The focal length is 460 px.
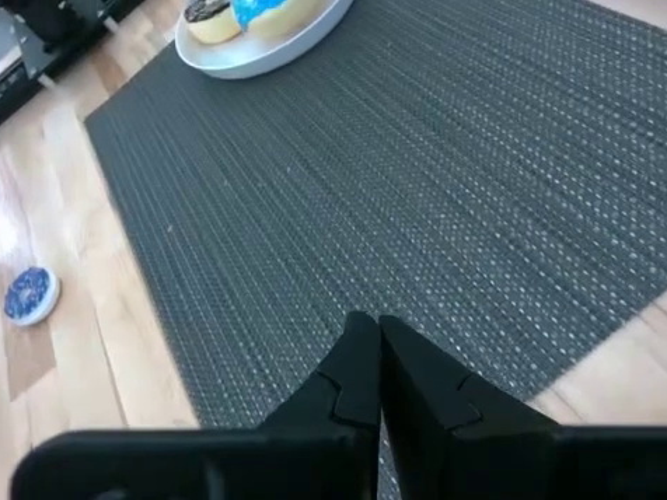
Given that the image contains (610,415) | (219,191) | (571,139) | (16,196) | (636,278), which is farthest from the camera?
(16,196)

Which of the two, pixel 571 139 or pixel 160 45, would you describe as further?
pixel 160 45

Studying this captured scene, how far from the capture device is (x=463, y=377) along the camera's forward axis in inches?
2.86

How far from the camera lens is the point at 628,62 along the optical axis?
0.259m

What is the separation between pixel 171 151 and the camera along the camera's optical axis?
400 millimetres

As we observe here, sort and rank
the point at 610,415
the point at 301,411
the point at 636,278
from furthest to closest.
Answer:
the point at 636,278, the point at 610,415, the point at 301,411

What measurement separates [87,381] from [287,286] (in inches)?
6.33

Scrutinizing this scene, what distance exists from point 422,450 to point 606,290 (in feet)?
0.586

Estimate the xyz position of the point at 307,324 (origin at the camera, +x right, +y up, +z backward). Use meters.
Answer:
(-0.015, -0.043, -0.264)

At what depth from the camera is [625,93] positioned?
251mm

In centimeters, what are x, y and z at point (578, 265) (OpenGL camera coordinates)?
(11.8, -0.8, -21.9)

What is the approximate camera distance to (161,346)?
0.301 m

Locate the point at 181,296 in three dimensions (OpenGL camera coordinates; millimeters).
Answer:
(-105, -32, -315)

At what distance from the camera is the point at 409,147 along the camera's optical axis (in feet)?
0.964

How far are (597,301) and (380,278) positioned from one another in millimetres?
108

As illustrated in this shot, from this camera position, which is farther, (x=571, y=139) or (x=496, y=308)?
(x=571, y=139)

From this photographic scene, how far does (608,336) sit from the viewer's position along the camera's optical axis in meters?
0.199

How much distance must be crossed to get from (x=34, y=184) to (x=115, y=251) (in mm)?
188

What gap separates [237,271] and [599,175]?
22.0 cm

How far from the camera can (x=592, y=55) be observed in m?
0.271

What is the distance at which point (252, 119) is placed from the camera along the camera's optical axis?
0.374 m

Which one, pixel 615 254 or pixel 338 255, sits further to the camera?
pixel 338 255

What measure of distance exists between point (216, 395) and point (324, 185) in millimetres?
149
